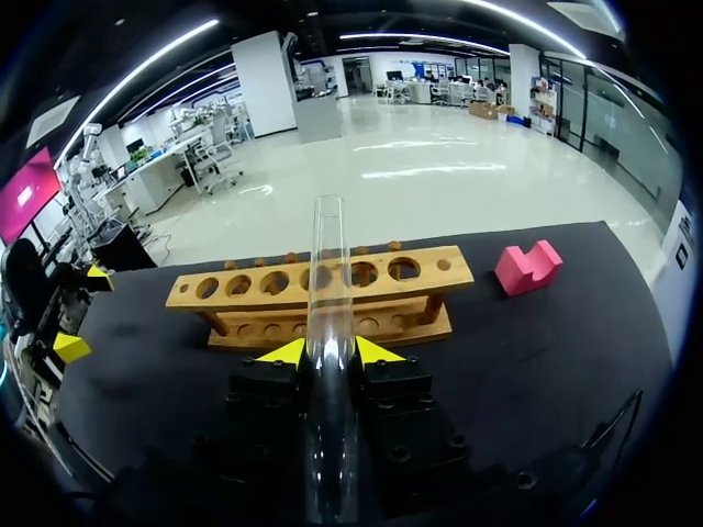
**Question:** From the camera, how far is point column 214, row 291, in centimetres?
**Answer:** Around 17.2 centimetres.

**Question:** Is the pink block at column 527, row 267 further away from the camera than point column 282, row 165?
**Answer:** no

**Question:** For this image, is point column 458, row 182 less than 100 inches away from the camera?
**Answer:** yes

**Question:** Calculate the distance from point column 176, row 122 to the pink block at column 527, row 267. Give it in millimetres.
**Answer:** Just about 4912 millimetres.

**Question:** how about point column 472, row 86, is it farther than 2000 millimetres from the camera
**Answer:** yes

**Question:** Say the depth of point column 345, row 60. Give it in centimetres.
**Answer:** It's roughly 466.0 centimetres from the lens.

